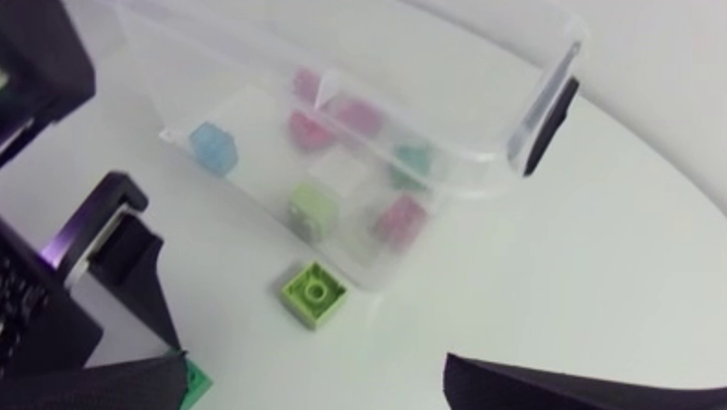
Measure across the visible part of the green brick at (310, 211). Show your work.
Physical span: about 3.4 cm
Edge pixels: (293, 194), (331, 232)
Span in the image = sqrt((331 - 293)^2 + (232 - 194)^2) = 54 px
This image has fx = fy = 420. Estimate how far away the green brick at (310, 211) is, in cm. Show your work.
Depth = focal length * physical span / span in the image = 420 * 3.4 / 54 = 26.4 cm
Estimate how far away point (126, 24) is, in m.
0.223
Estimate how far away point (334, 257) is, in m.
0.294
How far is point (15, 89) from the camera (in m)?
0.084
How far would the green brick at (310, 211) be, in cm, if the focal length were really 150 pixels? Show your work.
Depth = focal length * physical span / span in the image = 150 * 3.4 / 54 = 9.4 cm
